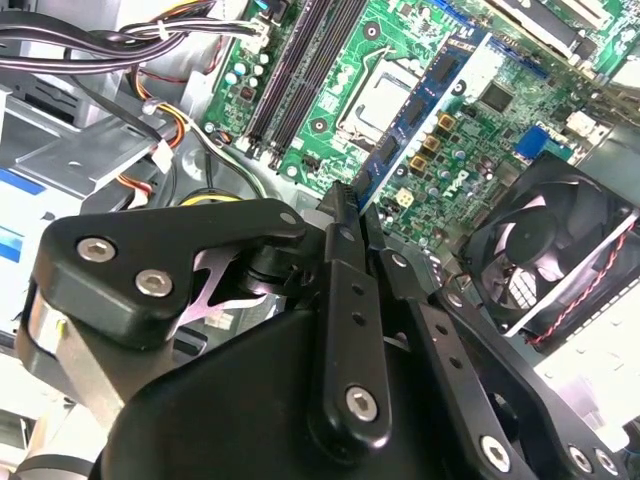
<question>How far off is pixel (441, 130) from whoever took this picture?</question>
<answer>30.2 cm</answer>
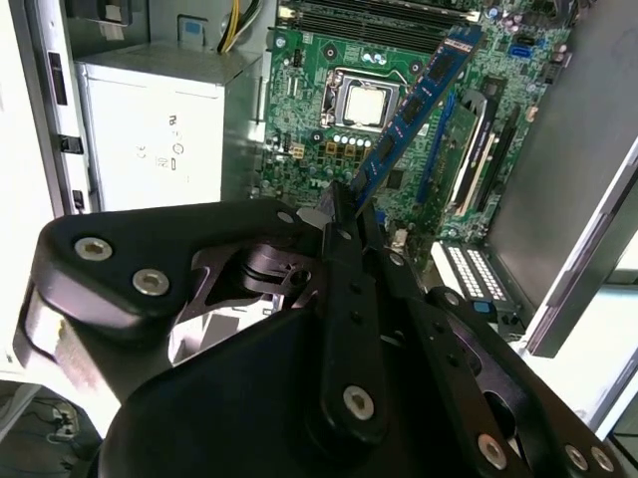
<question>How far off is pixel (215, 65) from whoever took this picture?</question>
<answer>27.1 cm</answer>
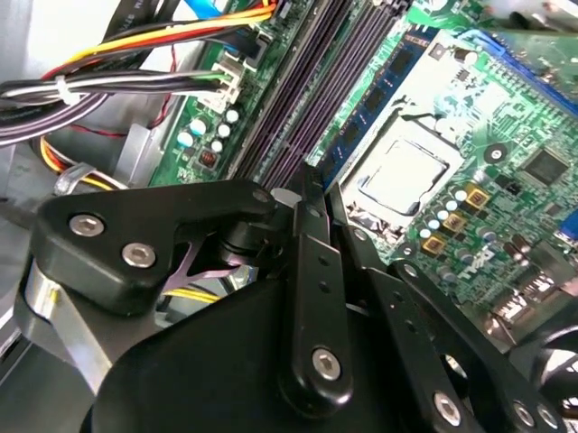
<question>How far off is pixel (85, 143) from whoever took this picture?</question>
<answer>20.5 cm</answer>
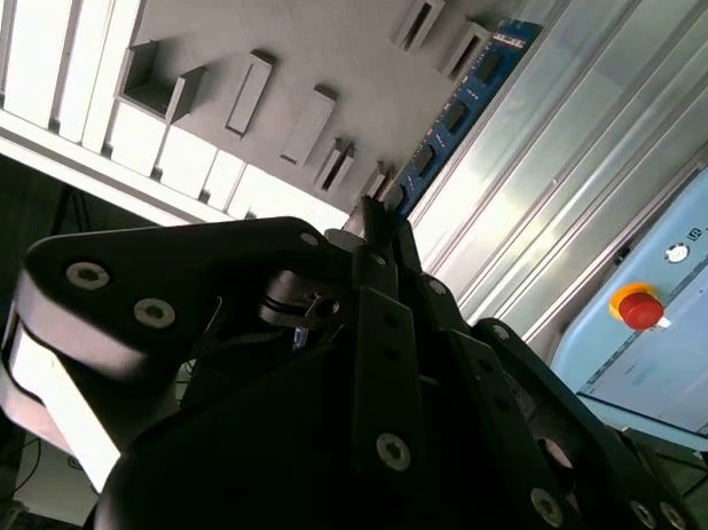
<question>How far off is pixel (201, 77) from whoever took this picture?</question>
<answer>30.9 cm</answer>
